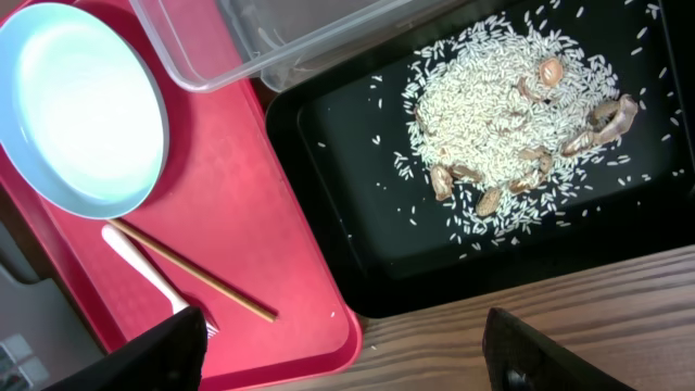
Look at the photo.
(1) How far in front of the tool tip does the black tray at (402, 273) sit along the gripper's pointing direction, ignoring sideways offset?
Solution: 17.5 cm
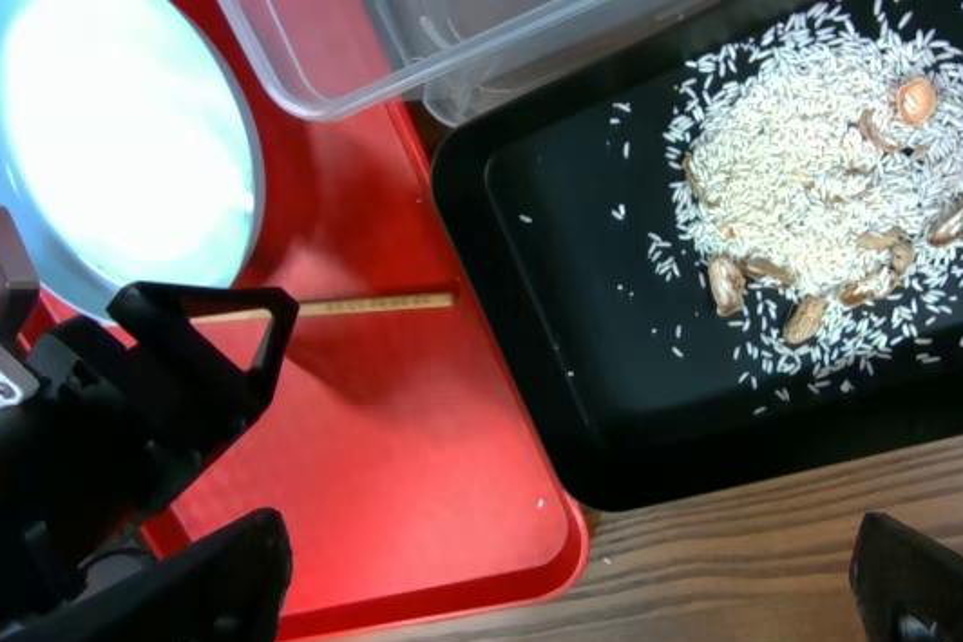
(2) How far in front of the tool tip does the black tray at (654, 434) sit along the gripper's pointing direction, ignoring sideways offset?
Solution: 17.8 cm
